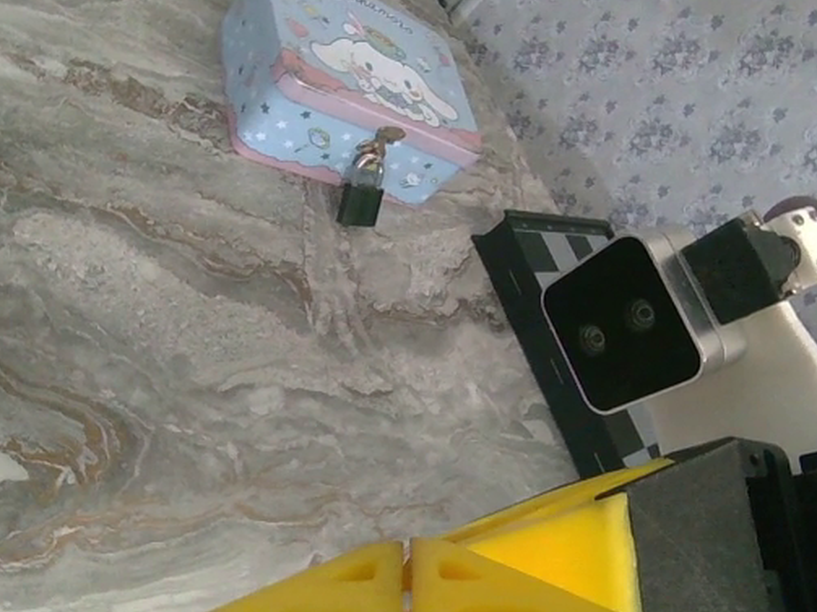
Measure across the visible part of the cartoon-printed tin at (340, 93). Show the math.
True span ≈ 19.7 cm
Edges: (223, 30), (471, 163)
Apparent span = √((471 - 223)² + (163 - 30)²) = 281 px
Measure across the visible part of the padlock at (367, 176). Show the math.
True span ≈ 6.9 cm
Edges: (352, 224), (384, 128)
Apparent span = √((384 - 352)² + (224 - 128)²) = 101 px
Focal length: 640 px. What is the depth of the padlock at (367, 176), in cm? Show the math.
Depth = focal length × true span / apparent span = 640 × 6.9 / 101 = 43.7 cm
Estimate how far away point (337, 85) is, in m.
0.393
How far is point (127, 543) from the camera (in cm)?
27.0
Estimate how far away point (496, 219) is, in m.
0.597
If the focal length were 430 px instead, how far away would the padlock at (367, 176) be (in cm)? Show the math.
Depth = focal length × true span / apparent span = 430 × 6.9 / 101 = 29.4 cm
